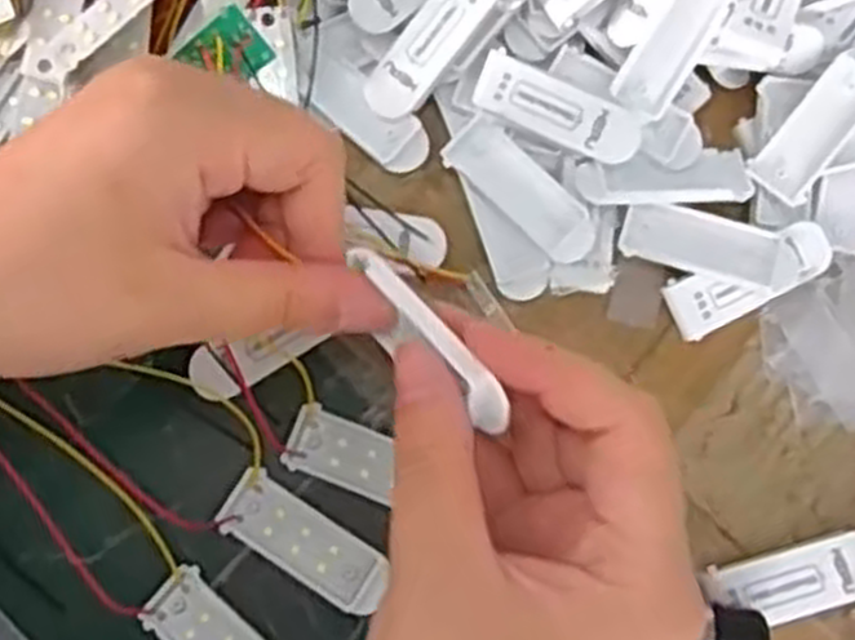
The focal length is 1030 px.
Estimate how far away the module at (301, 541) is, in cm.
32.6
